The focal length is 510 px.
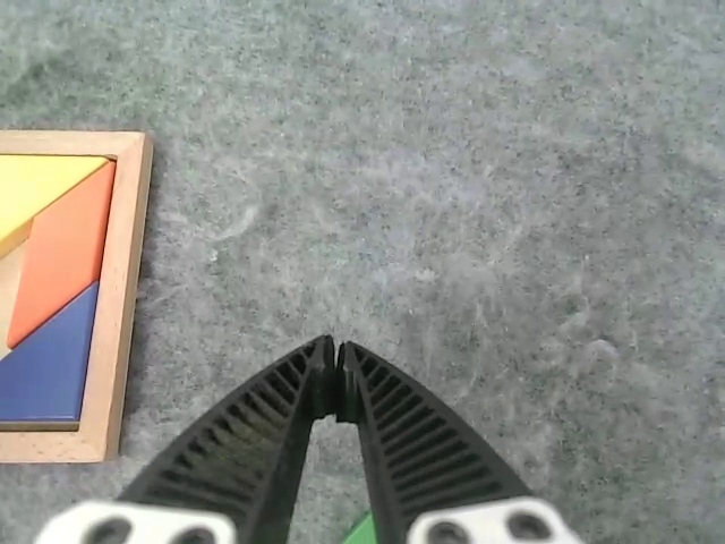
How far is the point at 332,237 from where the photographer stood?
0.203 meters

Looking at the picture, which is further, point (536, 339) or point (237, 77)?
point (237, 77)

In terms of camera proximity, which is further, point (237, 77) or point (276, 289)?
point (237, 77)

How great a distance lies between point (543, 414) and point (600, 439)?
22 millimetres

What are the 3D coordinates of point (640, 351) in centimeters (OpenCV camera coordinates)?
(10.1, 3.0, 19.3)

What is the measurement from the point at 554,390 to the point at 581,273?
0.048m

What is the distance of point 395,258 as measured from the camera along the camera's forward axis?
201mm

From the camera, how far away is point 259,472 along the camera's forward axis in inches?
3.30

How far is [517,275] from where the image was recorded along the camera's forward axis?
20.0cm

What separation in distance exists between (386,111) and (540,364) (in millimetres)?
122

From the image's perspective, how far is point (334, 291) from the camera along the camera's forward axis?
196 mm

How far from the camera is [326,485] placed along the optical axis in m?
0.176

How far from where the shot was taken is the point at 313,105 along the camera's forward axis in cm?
22.1

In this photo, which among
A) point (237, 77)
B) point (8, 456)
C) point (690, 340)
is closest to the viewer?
point (8, 456)

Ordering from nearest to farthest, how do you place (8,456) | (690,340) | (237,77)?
(8,456)
(690,340)
(237,77)

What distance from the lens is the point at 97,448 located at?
0.558 feet

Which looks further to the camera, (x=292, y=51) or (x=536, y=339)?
(x=292, y=51)

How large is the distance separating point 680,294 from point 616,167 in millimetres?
58

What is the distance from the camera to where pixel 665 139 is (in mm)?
221

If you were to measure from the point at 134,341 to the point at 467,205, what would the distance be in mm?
138

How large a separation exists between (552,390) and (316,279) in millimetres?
97

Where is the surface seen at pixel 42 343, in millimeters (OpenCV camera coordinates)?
(-115, 25, 178)

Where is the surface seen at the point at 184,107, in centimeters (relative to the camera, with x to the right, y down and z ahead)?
(-8.1, -7.1, 21.9)
